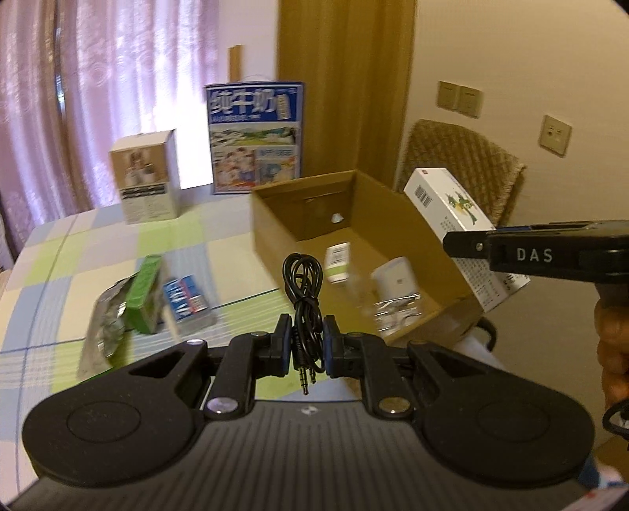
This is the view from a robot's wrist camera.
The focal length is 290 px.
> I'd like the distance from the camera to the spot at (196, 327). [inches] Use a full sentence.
The spot at (196, 327) lies at roughly 15.1 in from the camera.
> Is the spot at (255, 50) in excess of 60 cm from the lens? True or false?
True.
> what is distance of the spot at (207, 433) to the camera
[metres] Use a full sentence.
From the viewpoint of this photo, the spot at (207, 433) is 0.050 m away.
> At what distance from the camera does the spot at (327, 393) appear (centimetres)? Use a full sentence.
The camera sees the spot at (327, 393) at a depth of 32.0 cm.
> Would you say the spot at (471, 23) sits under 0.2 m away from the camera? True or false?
False.
